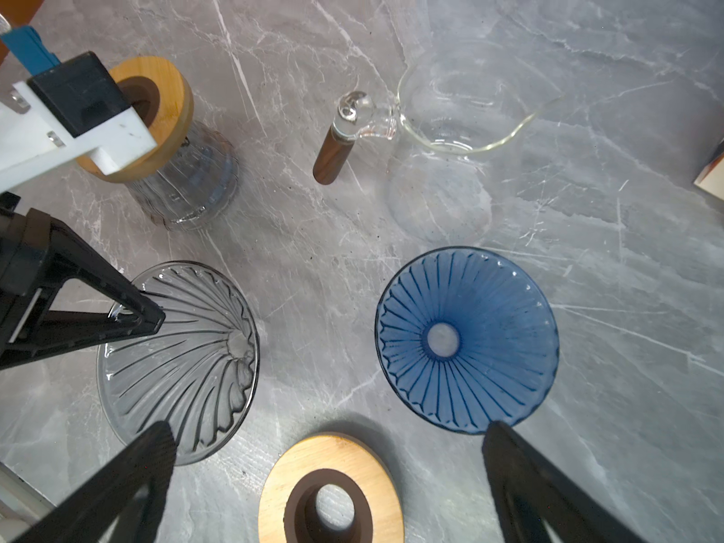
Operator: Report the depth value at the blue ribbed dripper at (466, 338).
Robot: I'd estimate 9.2 inches.
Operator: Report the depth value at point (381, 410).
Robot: I'd estimate 9.7 inches.
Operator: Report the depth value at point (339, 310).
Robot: I'd estimate 10.5 inches.
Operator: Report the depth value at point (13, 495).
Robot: I'd estimate 10.1 inches.
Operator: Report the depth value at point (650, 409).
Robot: I'd estimate 9.0 inches.
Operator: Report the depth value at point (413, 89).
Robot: I'd estimate 12.4 inches.
